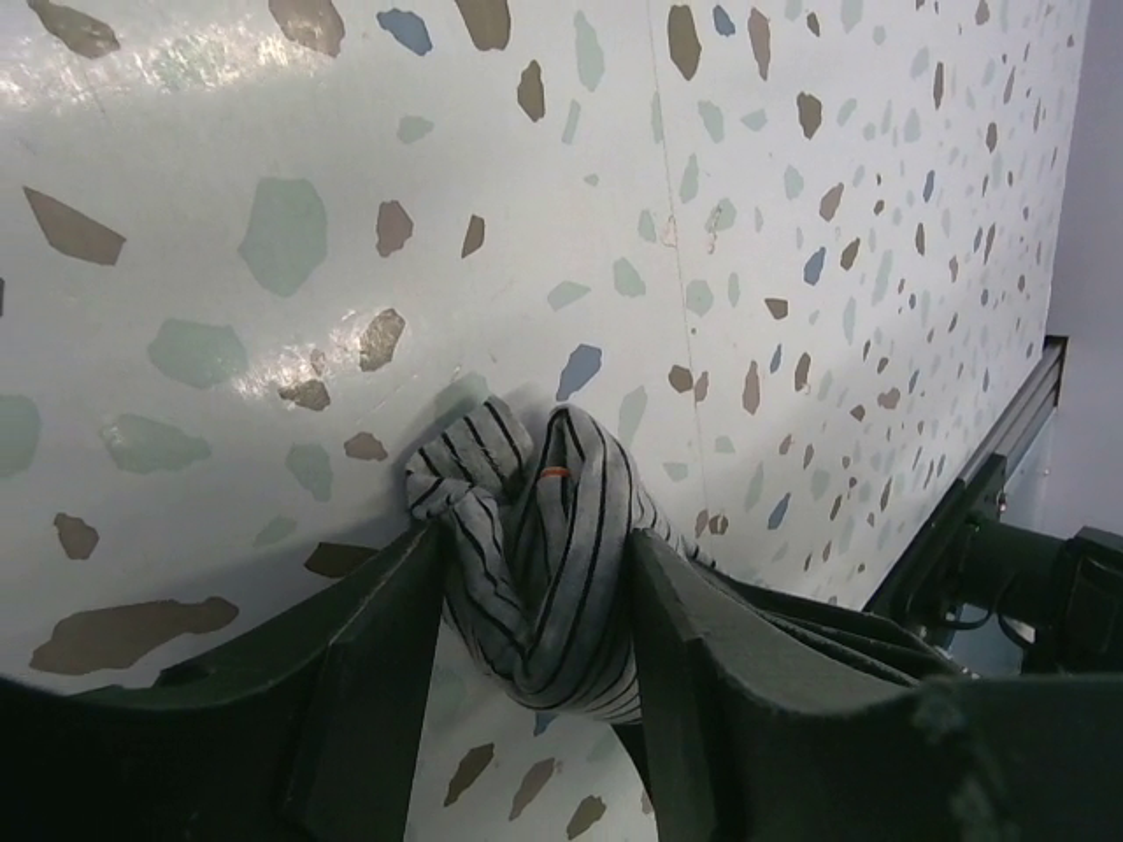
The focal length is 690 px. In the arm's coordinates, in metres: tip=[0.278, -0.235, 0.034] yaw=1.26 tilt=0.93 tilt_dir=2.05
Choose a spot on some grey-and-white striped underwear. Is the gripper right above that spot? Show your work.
Grey-and-white striped underwear: pixel (536, 606)
Where the gripper would land: (535, 539)
Offset right in the image ≈ -0.006 m
Offset up in the image ≈ -0.011 m
Image right, in the arm's axes = (cos(yaw), sin(yaw)) = (cos(1.26), sin(1.26)) = (0.306, 0.952)
Image up, in the arm's axes = (-sin(yaw), cos(yaw)) = (-0.952, 0.306)
Move = offset right · image right + offset up · image up = -0.006 · (0.306, 0.952) + (-0.011) · (-0.952, 0.306) = (0.009, -0.009) m
New position = tip + move = (0.278, -0.235) + (0.009, -0.009) = (0.287, -0.244) m
Length of the move = √(0.009² + (-0.009)²) = 0.013 m
Lined up (within 0.02 m)? 0.013 < 0.02, so yes
